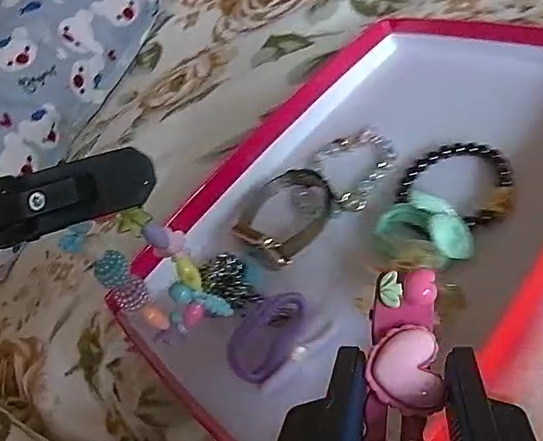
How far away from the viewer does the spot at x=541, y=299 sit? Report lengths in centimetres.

The distance from the camera to the spot at x=541, y=299 is 18.3 centimetres.

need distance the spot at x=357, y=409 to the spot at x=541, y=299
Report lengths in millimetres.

In the real scene, the spot at x=357, y=409 and the spot at x=541, y=299 are separated by 121 millimetres, point to point.

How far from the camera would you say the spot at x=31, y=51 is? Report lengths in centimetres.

In camera coordinates, the spot at x=31, y=51 has a depth of 62.9 centimetres.

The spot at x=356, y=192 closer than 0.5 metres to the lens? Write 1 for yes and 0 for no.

1

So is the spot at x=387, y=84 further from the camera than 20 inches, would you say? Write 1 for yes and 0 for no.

0

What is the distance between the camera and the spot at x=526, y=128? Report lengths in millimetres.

Measured from the camera, the spot at x=526, y=128 is 251 millimetres away.

